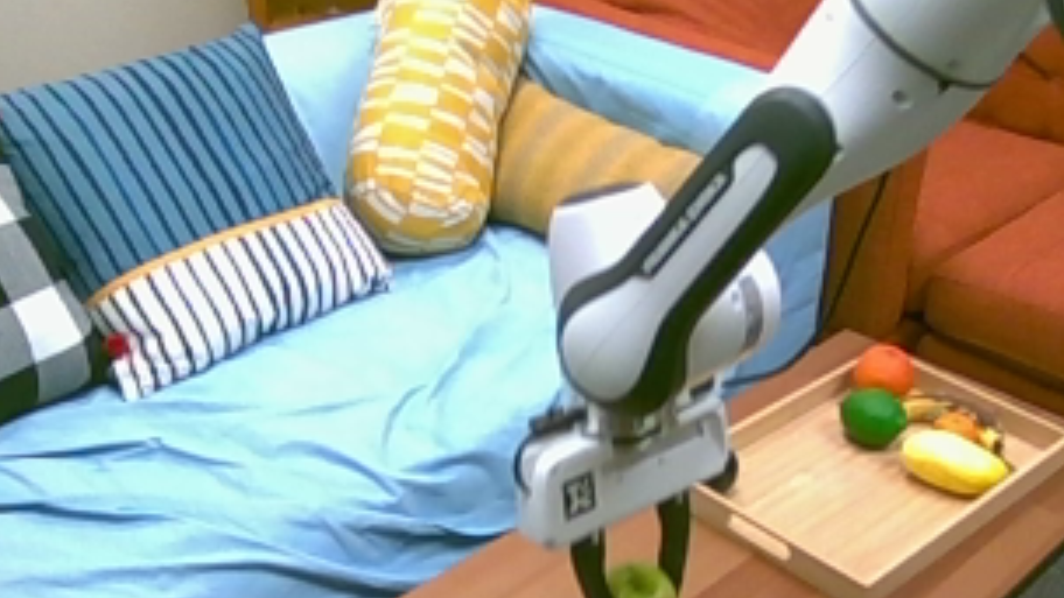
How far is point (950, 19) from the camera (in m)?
0.768
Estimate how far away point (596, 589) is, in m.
1.122
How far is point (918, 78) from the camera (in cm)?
79.2
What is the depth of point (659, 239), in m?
0.872
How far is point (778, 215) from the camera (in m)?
0.832
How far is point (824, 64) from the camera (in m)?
0.809
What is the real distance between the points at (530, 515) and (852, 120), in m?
0.397
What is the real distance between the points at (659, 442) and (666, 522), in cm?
7.9
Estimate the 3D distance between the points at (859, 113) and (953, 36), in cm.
6.6
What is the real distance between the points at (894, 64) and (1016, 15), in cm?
6.9
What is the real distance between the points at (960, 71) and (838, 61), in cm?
7.1
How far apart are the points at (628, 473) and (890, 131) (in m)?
0.372
